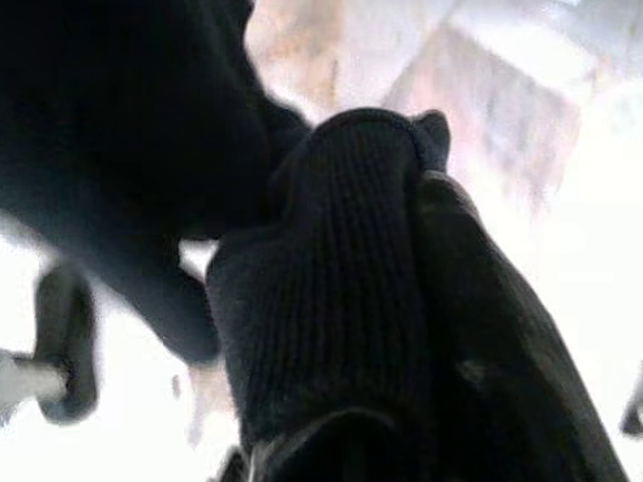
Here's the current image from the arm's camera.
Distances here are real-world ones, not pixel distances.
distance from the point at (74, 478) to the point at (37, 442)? 6.3 cm
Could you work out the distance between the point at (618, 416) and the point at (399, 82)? 49.5 cm
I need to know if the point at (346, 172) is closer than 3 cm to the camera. No
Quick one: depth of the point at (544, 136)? 69.0 cm
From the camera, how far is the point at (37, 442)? 64.1 cm
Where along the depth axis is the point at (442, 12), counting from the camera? 69.4 cm
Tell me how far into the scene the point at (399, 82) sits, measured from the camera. 68.5 cm
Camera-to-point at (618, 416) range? 66.7 cm
